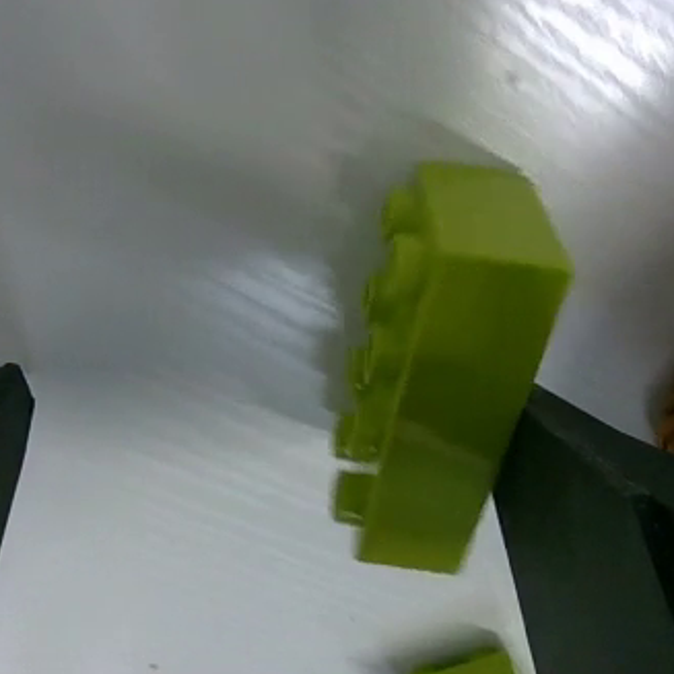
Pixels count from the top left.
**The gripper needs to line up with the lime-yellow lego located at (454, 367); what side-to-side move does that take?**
Something like 3.1 centimeters right.

